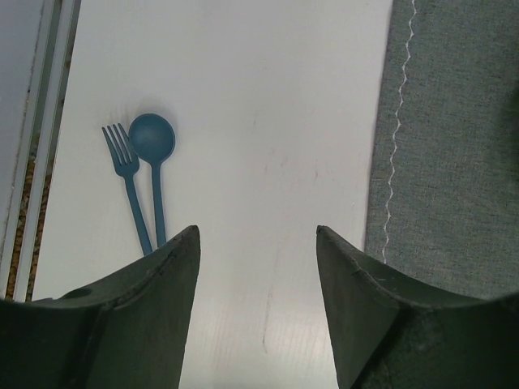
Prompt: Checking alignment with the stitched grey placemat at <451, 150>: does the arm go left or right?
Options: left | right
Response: right

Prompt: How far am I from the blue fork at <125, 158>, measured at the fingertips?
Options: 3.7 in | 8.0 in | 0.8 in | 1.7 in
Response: 8.0 in

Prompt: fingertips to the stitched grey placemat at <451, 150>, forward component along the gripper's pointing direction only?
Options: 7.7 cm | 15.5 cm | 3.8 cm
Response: 15.5 cm

